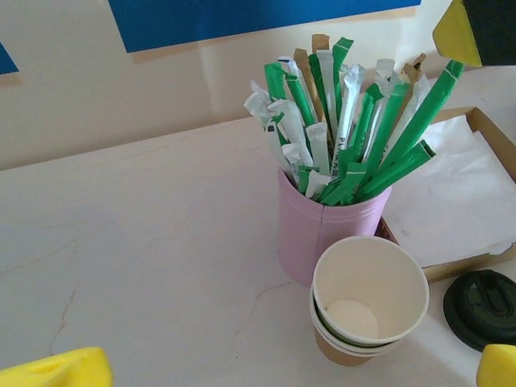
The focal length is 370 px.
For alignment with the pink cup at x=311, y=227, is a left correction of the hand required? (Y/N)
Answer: N
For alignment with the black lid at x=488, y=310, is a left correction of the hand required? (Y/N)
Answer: N
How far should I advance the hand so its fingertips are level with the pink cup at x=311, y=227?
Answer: Estimated 22.4 cm.
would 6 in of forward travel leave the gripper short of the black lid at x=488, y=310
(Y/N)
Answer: Y
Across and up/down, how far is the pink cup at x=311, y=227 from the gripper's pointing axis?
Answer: Aligning the claw with the pink cup at x=311, y=227 in the gripper's frame takes 1.7 cm right and 6.9 cm down.
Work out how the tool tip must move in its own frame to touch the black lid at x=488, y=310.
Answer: You'd move 20.4 cm right, 17.0 cm down and 23.8 cm forward.
